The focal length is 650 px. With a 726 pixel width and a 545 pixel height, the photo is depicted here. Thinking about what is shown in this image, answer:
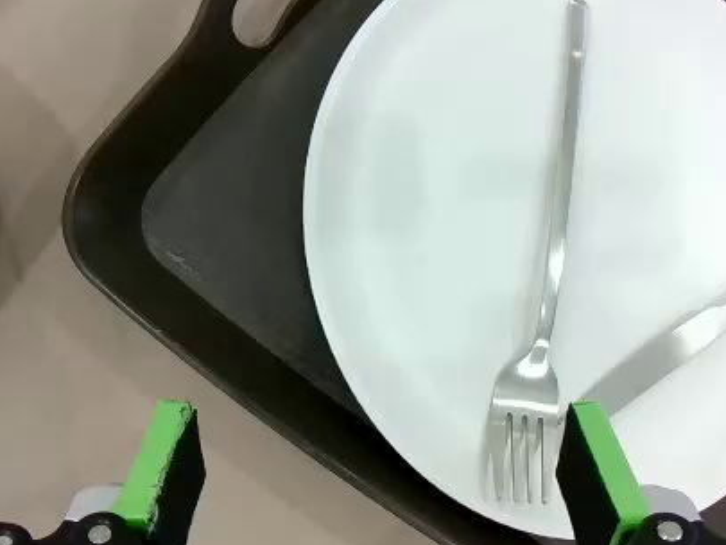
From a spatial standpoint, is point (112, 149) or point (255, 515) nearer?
point (112, 149)

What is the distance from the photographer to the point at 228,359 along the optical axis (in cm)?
22.3

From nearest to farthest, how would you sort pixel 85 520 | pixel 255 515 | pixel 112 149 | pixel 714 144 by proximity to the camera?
1. pixel 85 520
2. pixel 112 149
3. pixel 255 515
4. pixel 714 144

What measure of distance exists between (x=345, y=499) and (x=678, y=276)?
0.167 metres

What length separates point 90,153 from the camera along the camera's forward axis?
20.9 centimetres

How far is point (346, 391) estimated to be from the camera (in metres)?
0.243

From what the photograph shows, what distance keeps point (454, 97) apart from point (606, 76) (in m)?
0.074

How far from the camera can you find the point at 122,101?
9.33 inches

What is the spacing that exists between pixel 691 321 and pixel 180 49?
22.8cm

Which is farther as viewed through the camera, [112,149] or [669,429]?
[669,429]

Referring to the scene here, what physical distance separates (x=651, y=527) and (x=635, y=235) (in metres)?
0.183

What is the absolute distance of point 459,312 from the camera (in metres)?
0.241

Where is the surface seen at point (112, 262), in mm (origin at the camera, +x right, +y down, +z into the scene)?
(-89, -3, 220)

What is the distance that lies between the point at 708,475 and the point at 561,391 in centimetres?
7.9

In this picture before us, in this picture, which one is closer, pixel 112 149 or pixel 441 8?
pixel 112 149

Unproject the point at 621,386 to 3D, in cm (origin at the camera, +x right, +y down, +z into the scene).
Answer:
(10.3, 4.7, 24.5)

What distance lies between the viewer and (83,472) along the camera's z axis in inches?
8.92

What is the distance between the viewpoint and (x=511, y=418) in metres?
0.238

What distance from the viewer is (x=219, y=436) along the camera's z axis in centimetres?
23.5

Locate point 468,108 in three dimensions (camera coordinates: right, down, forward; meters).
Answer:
(0.041, -0.064, 0.246)

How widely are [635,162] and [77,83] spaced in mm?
232

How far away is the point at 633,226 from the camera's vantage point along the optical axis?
0.835 feet

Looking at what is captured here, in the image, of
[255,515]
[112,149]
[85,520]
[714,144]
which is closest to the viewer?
[85,520]
